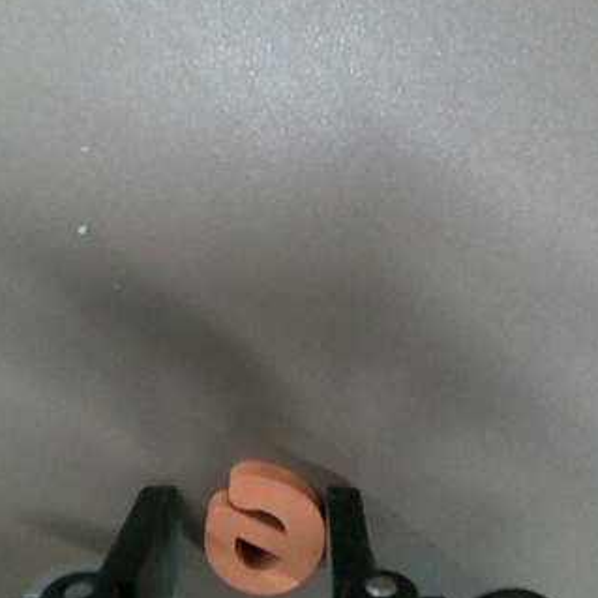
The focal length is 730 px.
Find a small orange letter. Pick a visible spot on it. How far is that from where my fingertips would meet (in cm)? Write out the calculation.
Where the fingertips would meet: at (250, 530), depth ≈ 16.4 cm
Small orange letter: at (263, 538), depth ≈ 14.8 cm
Ahead = object depth - fingertip depth = 14.8 - 16.4 = -1.6 cm
Right of the fingertips ≈ 0.4 cm
Down from the fingertips ≈ -0.4 cm
Distance = √(ahead² + right² + down²) = √((-1.6)² + 0.4² + (-0.4)²) = 1.7 cm
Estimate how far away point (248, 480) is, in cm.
14.7
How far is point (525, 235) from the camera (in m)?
0.15
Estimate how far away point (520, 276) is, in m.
0.15
